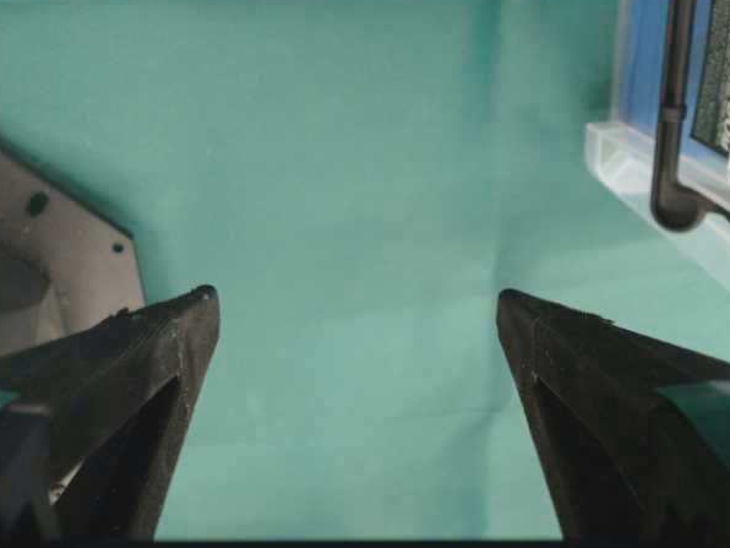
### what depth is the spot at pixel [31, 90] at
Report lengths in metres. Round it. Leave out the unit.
0.35

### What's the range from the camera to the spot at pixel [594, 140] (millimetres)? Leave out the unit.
397

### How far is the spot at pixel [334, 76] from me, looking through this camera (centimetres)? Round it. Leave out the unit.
37

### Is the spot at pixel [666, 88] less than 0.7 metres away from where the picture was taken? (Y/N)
Y

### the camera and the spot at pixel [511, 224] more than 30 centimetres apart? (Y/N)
Y

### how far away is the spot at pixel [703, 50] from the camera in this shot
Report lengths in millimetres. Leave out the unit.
308

